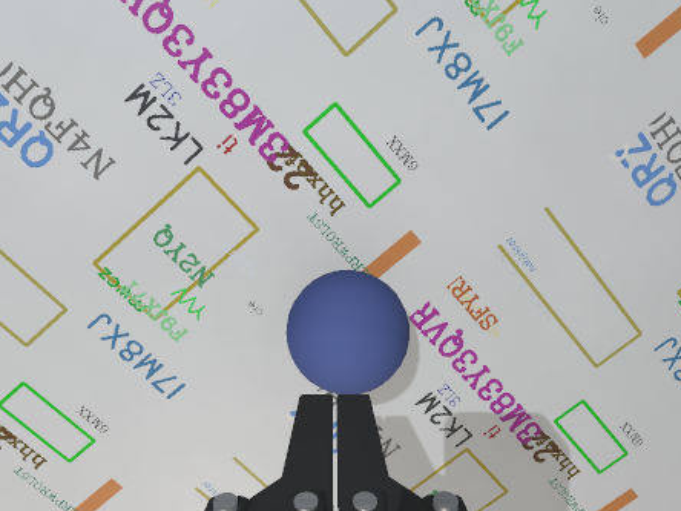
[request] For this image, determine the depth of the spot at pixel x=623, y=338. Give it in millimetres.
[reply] Somewhere near 221 mm.
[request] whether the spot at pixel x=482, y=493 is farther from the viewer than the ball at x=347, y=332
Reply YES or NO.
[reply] YES
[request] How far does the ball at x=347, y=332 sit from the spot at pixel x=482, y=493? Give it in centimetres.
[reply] Approximately 12.5 cm.
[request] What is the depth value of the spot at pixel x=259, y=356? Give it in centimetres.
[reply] 21.1 cm or so.
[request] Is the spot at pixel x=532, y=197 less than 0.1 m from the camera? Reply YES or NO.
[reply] NO
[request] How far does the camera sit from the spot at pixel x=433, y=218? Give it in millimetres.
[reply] It's about 199 mm away.
